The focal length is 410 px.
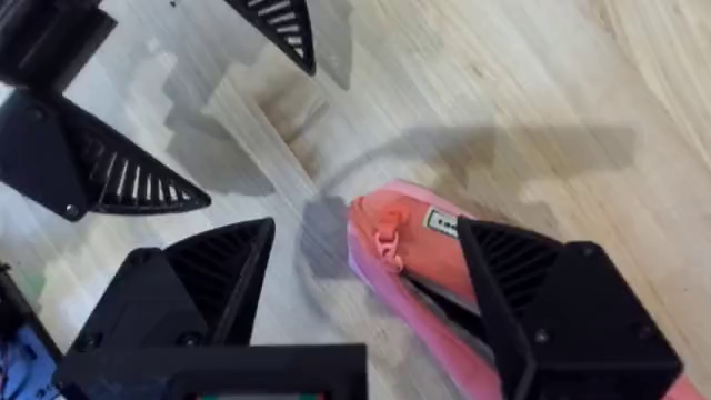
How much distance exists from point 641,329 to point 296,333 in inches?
10.55

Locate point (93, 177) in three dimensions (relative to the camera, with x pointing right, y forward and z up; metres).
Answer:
(-0.133, 0.203, 0.008)

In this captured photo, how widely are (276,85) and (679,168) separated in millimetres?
291

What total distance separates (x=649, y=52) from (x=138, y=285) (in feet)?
1.056

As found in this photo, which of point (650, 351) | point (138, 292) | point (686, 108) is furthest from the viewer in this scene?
point (686, 108)

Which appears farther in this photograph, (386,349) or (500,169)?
(386,349)

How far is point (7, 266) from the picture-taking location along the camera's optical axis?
375 millimetres

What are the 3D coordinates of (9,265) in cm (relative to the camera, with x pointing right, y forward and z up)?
(-32.4, 37.4, -6.5)

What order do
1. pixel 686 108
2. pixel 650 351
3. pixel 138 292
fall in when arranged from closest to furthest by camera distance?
1. pixel 650 351
2. pixel 138 292
3. pixel 686 108

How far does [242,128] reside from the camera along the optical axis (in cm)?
32.3

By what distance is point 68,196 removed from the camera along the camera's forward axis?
196 mm

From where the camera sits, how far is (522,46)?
0.282 metres

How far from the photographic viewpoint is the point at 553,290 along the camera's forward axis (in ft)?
0.407

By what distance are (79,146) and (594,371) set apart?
0.752 ft

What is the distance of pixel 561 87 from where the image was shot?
28.1 cm

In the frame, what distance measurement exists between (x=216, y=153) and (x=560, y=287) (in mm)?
278

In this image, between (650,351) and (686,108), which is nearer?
(650,351)

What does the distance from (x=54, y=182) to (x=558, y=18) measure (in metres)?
0.315

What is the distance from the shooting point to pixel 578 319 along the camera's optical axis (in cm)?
11.3

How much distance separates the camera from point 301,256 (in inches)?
12.77

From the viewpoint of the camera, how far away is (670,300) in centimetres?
28.1

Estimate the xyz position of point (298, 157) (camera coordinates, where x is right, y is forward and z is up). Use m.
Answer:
(-0.048, 0.317, 0.029)

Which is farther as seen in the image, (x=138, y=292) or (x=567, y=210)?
(x=567, y=210)
